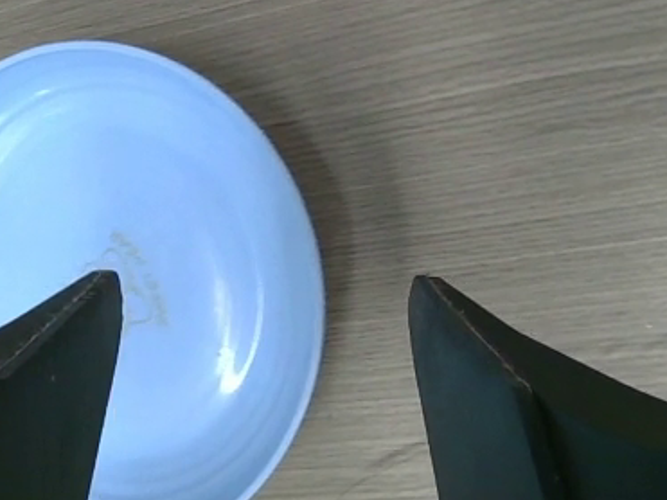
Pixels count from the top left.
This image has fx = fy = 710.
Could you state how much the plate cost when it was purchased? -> The purchase price of the plate cannot be determined from the photo.
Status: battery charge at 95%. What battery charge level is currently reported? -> The reported battery charge is 95%.
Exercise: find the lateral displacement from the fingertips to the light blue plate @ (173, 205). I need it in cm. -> 3.8 to the left
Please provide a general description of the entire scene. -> A shiny, light blue round plate rests on a greyish-brown surface with a wood-grain pattern, and part of the plate extends beyond the left side of the view. Two dark gripper fingers enter from the lower part of the image, one of them in front of the plate and the other over the bare surface.
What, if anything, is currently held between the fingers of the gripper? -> Nothing appears to be held.
